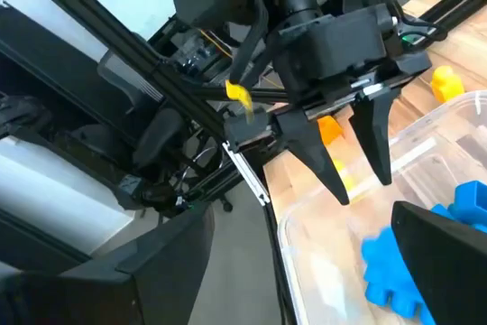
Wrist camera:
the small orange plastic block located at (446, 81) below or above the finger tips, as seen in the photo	Above
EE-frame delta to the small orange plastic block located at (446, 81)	Right 0.239 metres, up 0.016 metres, forward 0.354 metres
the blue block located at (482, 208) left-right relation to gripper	Right
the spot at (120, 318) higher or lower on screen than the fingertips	Lower
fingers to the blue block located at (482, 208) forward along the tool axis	0.189 metres
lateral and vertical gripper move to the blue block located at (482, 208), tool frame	Right 0.216 metres, down 0.105 metres
